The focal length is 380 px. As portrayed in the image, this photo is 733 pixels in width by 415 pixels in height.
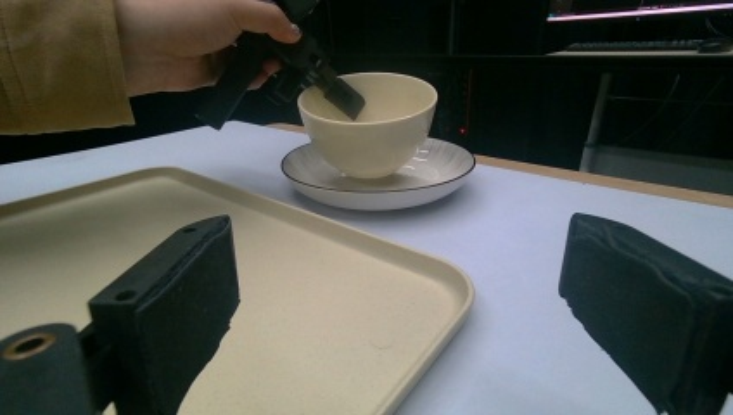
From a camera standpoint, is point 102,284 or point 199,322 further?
point 102,284

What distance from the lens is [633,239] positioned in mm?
79

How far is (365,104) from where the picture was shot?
1.246ft

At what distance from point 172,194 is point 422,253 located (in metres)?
0.261

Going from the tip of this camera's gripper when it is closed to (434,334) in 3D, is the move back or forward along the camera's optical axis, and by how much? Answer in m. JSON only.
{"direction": "forward", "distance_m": 0.068}

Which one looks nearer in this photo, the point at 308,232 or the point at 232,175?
the point at 308,232

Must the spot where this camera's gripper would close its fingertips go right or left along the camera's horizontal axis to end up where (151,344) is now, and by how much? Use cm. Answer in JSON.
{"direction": "left", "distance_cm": 4.2}

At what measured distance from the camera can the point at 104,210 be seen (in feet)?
1.082

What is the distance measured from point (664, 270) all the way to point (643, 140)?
1.818 m

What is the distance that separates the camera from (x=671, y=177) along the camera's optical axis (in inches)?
53.84

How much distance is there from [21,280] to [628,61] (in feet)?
2.971

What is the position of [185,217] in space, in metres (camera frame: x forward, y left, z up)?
(0.313, 0.150, -0.008)

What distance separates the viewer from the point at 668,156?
1.369m

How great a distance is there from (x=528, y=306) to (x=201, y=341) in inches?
6.97

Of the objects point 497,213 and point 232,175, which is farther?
point 232,175

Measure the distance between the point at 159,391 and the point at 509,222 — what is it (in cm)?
27.5

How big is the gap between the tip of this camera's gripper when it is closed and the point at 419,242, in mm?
158

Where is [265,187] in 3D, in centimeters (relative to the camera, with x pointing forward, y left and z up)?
(37.7, 10.1, 2.0)

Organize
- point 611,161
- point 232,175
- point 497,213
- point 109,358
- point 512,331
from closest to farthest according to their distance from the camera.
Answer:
point 109,358, point 512,331, point 497,213, point 232,175, point 611,161

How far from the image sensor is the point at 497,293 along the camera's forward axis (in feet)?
0.701

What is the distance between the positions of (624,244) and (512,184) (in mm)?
305

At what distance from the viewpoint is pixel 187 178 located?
382 millimetres

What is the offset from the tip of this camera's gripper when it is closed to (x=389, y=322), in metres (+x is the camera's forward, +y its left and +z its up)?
(0.078, -0.003, -0.052)

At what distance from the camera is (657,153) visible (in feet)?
4.598

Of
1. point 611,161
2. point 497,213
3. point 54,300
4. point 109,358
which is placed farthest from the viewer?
point 611,161

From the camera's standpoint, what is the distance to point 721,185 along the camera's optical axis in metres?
1.268

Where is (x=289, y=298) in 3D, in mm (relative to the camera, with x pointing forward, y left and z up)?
(209, 42, -51)
